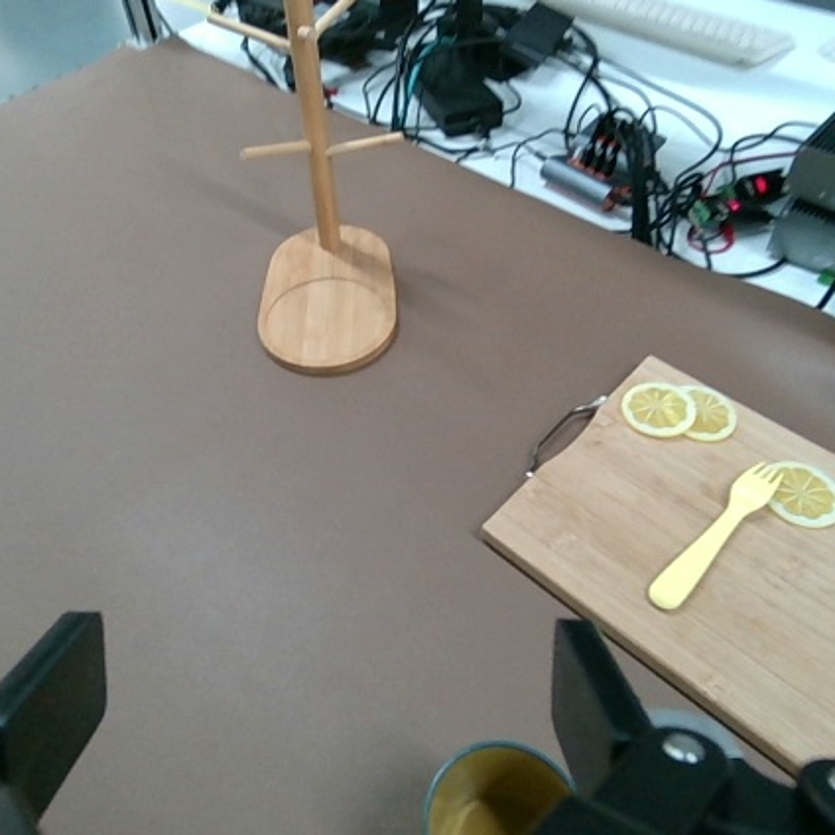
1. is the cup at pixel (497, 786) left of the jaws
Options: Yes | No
No
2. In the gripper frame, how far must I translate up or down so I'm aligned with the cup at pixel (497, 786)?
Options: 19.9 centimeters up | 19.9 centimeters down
19.9 centimeters down
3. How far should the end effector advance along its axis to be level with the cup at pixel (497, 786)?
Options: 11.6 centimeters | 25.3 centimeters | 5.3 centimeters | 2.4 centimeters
25.3 centimeters
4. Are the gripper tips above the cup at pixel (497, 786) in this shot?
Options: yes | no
yes
